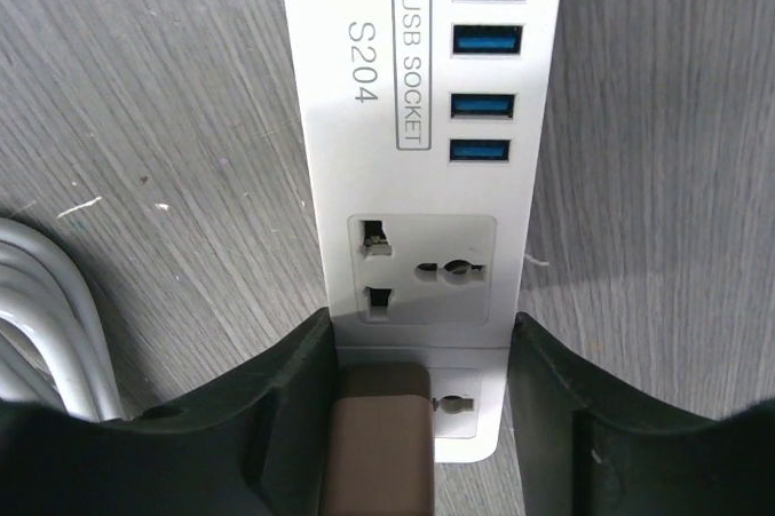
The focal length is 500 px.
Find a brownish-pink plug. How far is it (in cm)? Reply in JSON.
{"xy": [376, 459], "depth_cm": 11.4}
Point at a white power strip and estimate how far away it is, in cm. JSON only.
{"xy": [410, 184], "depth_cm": 10.4}
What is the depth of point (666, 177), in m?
0.140
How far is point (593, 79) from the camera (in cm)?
12.4
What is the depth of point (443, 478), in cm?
23.0
